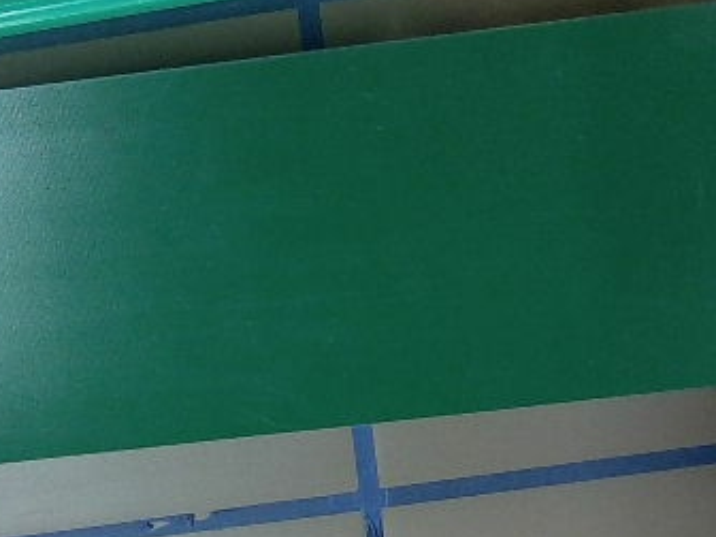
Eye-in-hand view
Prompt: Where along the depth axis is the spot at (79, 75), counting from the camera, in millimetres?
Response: 450 millimetres

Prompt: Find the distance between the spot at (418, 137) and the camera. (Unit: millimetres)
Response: 392 millimetres

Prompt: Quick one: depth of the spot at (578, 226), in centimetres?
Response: 39.8 centimetres

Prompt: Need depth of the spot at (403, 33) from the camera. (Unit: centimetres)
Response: 45.5 centimetres

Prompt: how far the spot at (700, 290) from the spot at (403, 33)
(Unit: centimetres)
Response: 17.1 centimetres

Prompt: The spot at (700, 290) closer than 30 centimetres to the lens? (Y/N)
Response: N

